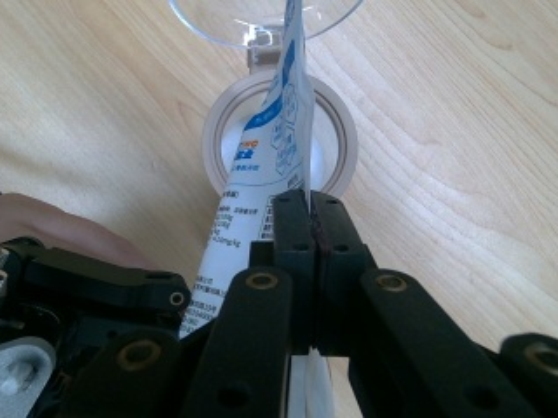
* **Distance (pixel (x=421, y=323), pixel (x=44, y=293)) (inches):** 4.7
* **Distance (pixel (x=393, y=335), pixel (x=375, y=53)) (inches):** 10.7
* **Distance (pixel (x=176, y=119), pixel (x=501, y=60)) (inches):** 10.0
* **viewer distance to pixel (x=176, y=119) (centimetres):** 27.6
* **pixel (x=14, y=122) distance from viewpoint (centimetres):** 26.7
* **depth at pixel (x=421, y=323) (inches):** 2.5
